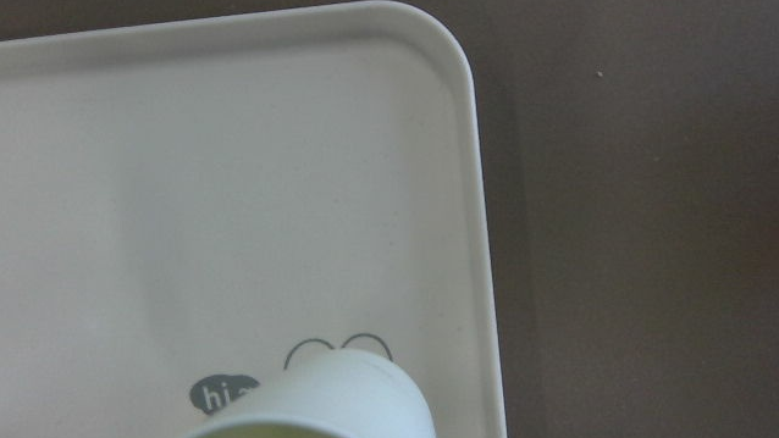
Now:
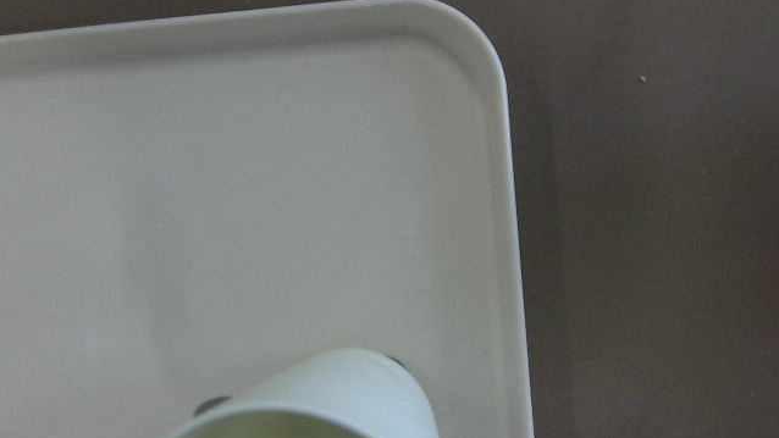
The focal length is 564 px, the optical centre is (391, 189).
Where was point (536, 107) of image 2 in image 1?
[502, 102]
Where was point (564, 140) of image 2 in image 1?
[529, 132]
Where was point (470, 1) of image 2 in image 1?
[440, 5]
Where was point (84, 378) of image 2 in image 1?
[85, 363]
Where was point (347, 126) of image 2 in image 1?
[328, 122]
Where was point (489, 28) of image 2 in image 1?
[457, 29]
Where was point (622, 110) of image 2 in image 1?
[580, 103]
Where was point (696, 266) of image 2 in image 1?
[650, 245]
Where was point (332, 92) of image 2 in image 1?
[314, 90]
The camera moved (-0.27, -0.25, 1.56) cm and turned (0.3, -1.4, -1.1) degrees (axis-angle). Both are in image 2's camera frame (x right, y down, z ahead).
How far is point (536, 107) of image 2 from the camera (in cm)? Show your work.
In image 1: (502, 102)
Lens distortion: small
Corrected for the turn = (502, 102) rotated by (-0.3, 1.4, 1.1) degrees = (518, 107)
Shift in x = 518 - 536 = -18 px
Pixels from centre = 518 - 391 = 127 px
Depth = (focal length × move right - pixels from centre × move ahead) / shift = (564 × (-0.27) - 127 × 1.56) / (-18) = (-152.28 - 198.12) / (-18) = -350.4 / (-18) = 19.5 cm
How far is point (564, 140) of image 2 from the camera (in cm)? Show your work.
In image 1: (529, 132)
Lens distortion: small
Corrected for the turn = (529, 132) rotated by (-0.3, 1.4, 1.1) degrees = (545, 137)
Shift in x = 545 - 564 = -19 px
Pixels from centre = 545 - 391 = 154 px
Depth = (focal length × move right - pixels from centre × move ahead) / shift = (564 × (-0.27) - 154 × 1.56) / (-19) = (-152.28 - 240.24) / (-19) = -392.52 / (-19) = 20.7 cm
